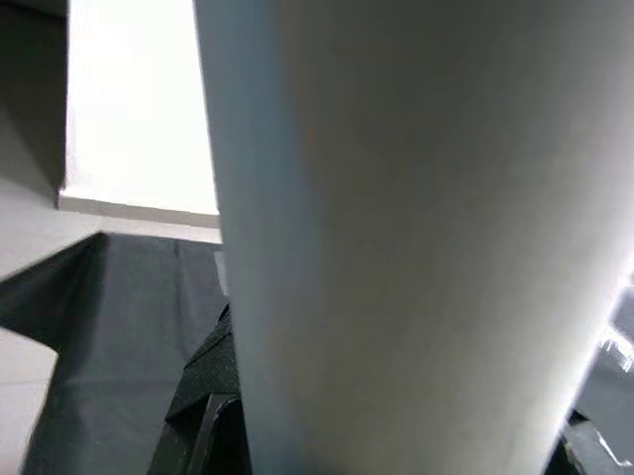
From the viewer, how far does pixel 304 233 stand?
0.158 ft

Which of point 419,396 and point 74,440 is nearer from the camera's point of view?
point 419,396

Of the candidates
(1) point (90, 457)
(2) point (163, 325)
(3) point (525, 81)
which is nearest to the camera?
(3) point (525, 81)

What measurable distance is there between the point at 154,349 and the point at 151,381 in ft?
0.08

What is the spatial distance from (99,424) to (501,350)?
23.7 cm

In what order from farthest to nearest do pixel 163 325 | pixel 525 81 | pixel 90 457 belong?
1. pixel 163 325
2. pixel 90 457
3. pixel 525 81

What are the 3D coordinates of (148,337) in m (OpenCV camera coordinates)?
(-0.118, 0.072, 0.274)

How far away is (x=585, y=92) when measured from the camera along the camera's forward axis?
4.1 cm

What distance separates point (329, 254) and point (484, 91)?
24mm

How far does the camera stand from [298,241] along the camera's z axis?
4.9cm

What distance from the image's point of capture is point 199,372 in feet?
0.23

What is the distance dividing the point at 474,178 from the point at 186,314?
29.5cm

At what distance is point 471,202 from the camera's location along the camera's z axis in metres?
0.04

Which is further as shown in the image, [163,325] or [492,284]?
[163,325]

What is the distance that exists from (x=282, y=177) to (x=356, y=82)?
13 millimetres

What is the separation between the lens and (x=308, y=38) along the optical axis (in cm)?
4.1

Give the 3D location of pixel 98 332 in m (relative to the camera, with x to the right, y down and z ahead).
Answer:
(-0.146, 0.066, 0.262)

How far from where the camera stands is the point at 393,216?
4.5 cm

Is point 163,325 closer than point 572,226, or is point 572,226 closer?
point 572,226

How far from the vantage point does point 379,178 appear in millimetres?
43

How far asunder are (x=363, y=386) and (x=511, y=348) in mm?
20

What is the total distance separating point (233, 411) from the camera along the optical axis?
2.52 inches

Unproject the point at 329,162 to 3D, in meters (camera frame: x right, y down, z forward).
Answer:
(0.001, -0.008, 0.044)
